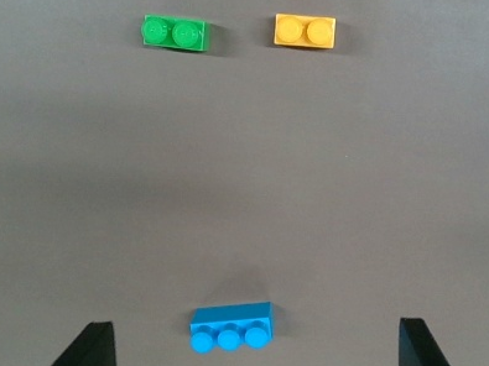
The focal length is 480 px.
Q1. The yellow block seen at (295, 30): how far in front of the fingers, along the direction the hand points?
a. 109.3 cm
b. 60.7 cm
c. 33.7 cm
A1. c

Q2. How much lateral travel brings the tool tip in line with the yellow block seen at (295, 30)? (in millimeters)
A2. right 15 mm

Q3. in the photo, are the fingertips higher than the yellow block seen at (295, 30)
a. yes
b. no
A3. b

